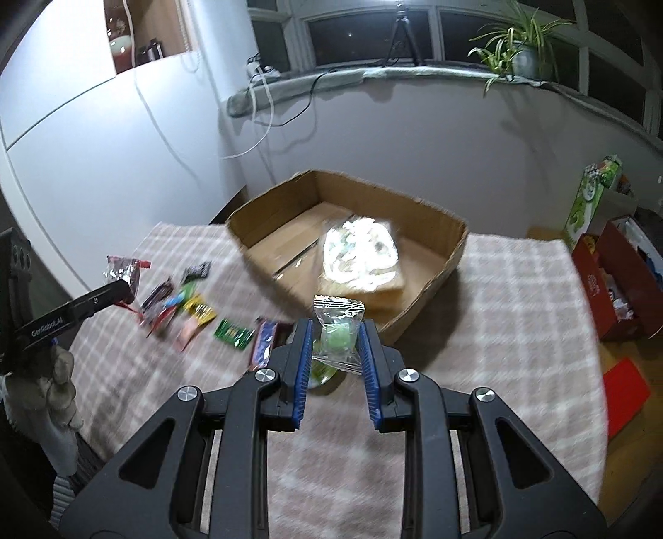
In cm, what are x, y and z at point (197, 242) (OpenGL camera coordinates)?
(-23.6, 3.3, -40.1)

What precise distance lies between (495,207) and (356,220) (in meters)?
0.564

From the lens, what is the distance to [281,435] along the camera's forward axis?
0.176 metres

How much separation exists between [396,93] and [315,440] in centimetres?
66.2

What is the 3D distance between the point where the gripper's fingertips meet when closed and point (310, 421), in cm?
11.3

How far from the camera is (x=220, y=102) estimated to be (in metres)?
0.624

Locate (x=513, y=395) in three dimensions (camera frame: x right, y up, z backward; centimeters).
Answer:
(15.8, -11.7, -15.9)

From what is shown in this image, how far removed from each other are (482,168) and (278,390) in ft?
2.297

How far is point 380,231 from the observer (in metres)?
0.278

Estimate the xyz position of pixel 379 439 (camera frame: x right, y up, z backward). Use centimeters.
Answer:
(3.7, -14.0, -16.4)

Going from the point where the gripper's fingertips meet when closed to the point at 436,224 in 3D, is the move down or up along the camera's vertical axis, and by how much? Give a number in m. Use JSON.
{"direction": "up", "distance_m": 0.078}

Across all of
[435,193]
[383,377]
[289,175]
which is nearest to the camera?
[383,377]

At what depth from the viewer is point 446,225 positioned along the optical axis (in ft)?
0.836

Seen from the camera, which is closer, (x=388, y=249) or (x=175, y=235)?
(x=388, y=249)

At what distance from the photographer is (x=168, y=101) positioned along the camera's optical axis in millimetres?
457

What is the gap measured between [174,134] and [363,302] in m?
0.635

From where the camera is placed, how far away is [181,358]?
244 mm

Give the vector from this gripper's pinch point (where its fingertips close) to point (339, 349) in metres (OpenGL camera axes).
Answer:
(0.002, -0.004, 0.016)

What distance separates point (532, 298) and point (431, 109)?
49.6 cm

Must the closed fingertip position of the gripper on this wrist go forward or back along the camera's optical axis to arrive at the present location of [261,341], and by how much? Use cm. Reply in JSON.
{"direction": "forward", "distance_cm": 10.0}

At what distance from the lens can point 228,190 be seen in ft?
2.496

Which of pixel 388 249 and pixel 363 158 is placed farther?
pixel 363 158

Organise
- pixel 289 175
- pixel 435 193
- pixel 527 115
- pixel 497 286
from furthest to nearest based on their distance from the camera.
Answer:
1. pixel 289 175
2. pixel 435 193
3. pixel 527 115
4. pixel 497 286

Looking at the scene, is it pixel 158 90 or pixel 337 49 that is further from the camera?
pixel 337 49

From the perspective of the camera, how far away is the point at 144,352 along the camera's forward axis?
251 millimetres

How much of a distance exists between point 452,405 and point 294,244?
0.976ft

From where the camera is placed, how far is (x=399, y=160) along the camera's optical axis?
0.628 metres
